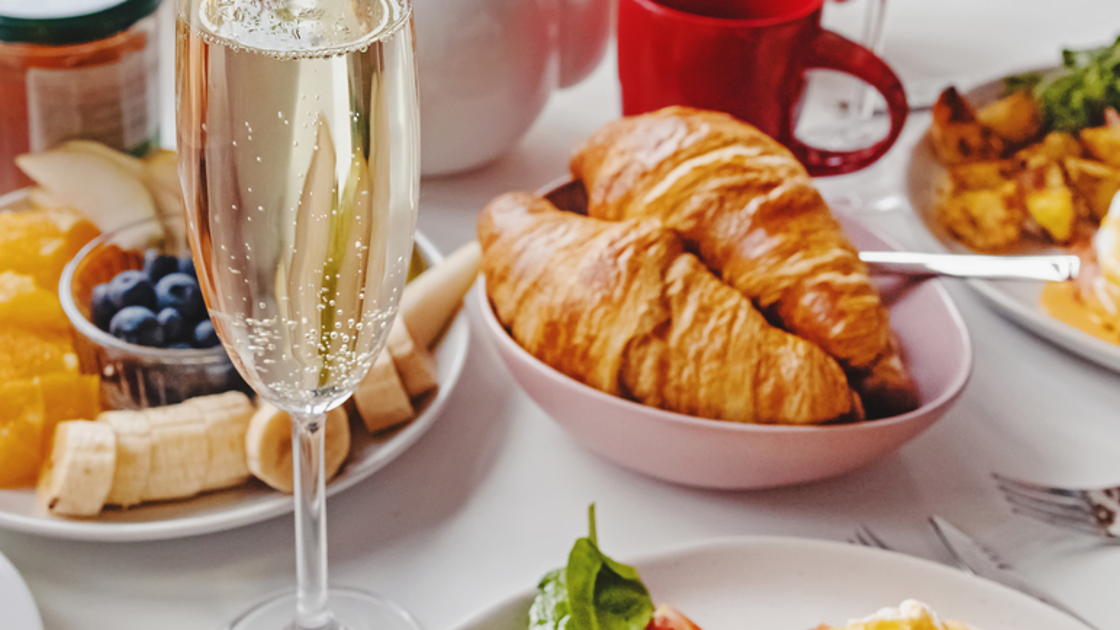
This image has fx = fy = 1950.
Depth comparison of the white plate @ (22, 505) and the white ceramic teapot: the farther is the white ceramic teapot.
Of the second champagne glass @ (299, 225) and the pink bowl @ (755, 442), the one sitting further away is the pink bowl.
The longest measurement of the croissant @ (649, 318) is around 142 mm.
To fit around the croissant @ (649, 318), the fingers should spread 57 mm.
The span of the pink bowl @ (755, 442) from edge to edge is 137 mm.
